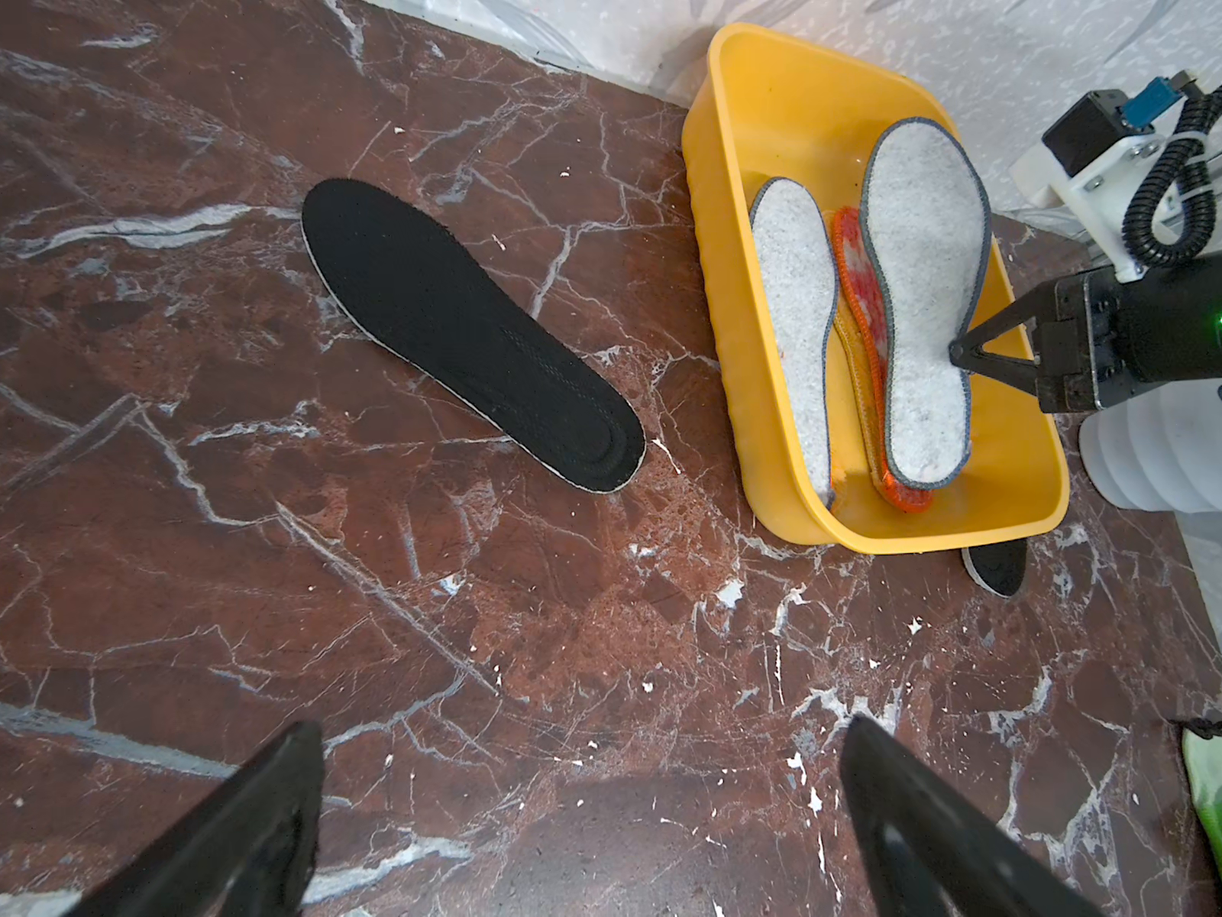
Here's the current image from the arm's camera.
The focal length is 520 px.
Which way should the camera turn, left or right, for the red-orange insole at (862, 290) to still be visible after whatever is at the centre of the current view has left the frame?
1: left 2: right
2
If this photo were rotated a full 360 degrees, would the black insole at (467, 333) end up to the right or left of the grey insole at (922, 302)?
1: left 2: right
1
